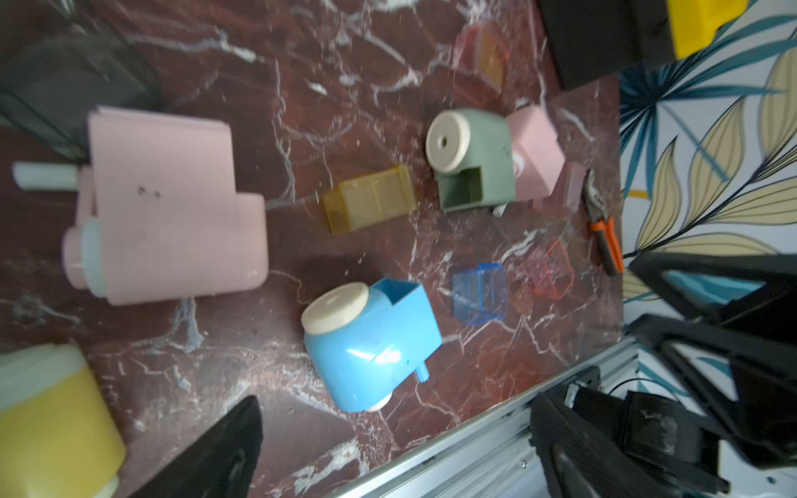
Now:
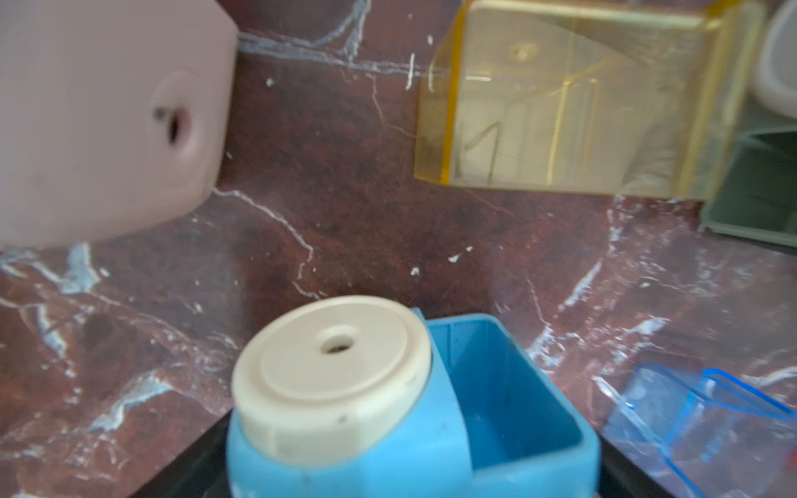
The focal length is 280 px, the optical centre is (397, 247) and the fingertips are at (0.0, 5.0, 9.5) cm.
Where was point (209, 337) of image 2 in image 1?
[263, 345]
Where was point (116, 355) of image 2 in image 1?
[219, 377]
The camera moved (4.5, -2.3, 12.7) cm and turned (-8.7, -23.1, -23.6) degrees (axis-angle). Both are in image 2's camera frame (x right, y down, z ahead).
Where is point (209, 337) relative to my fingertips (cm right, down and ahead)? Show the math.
Match in image 1: (263, 345)
Lens distortion: small
Without the rotation = (263, 345) rotated by (8.7, 23.1, 23.6) degrees = (369, 260)
Disparity in x = 369 - 209 = 160 px
Pixels from centre = 369 - 397 = -28 px
Depth = (focal length * move right - pixels from centre * move ahead) / disparity = (280 * 4.5 - (-28) * 12.7) / 160 = (1260 - (-355.6)) / 160 = 1615.6 / 160 = 10.1 cm
Right of the camera ~ -6.8 cm
Down from the camera ~ 3.0 cm
From the fingertips = (right, down, depth) - fingertips = (-6.8, 3.0, 10.1) - (0.0, 5.0, 9.5) = (-6.8, -2.0, 0.6) cm
Between the fingers? no
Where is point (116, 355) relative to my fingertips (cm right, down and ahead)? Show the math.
Match in image 1: (219, 377)
Lens distortion: small
Without the rotation = (219, 377) rotated by (8.7, 23.1, 23.6) degrees = (331, 268)
Disparity in x = 331 - 116 = 215 px
Pixels from centre = 331 - 397 = -66 px
Depth = (focal length * move right - pixels from centre * move ahead) / disparity = (280 * 4.5 - (-66) * 12.7) / 215 = (1260 - (-838.2)) / 215 = 2098.2 / 215 = 9.8 cm
Right of the camera ~ -9.9 cm
Down from the camera ~ 3.6 cm
From the fingertips = (right, down, depth) - fingertips = (-9.9, 3.6, 9.8) - (0.0, 5.0, 9.5) = (-9.9, -1.4, 0.3) cm
Between the fingers? no
